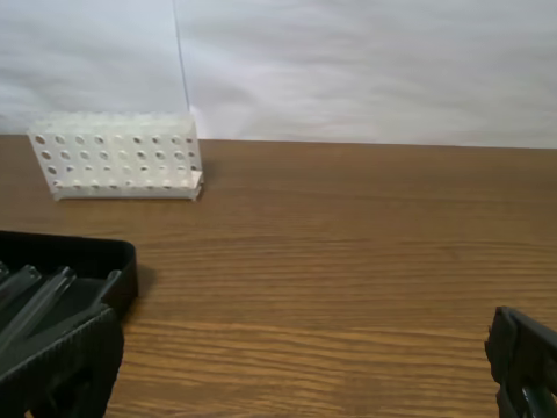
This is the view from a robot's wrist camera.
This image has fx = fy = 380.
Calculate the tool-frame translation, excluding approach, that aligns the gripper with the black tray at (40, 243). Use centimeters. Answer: left 24.1 cm, down 11.1 cm
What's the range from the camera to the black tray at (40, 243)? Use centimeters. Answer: around 34.0 cm
